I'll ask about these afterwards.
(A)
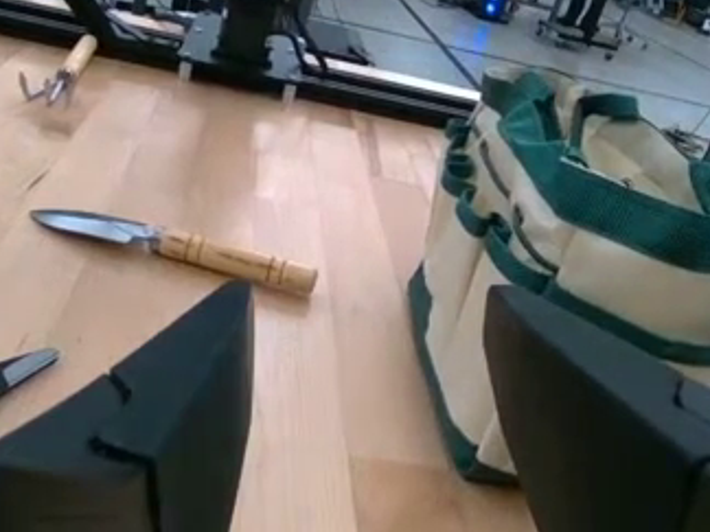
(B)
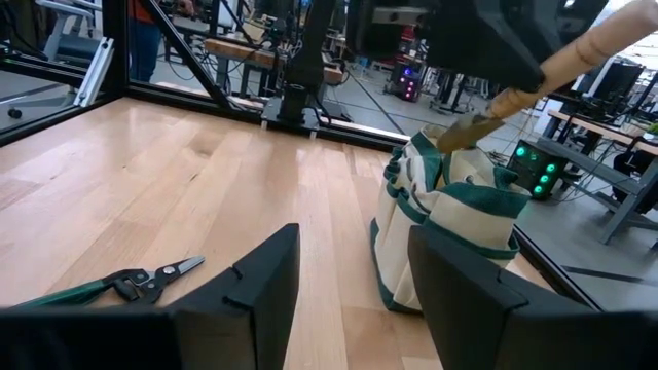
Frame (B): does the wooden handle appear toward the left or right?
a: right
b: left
a: right

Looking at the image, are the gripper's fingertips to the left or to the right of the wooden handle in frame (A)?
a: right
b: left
a: right

